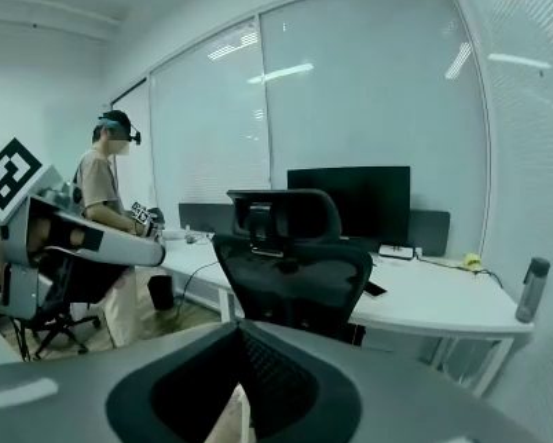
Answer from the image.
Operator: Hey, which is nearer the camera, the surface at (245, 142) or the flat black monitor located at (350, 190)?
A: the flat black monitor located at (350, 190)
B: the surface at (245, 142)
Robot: A
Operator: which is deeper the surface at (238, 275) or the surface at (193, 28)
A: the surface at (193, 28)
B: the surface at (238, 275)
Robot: A
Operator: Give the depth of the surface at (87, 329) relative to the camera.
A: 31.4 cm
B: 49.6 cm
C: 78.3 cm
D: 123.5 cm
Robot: D
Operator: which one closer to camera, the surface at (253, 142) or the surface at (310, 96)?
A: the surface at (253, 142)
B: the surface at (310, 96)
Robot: B
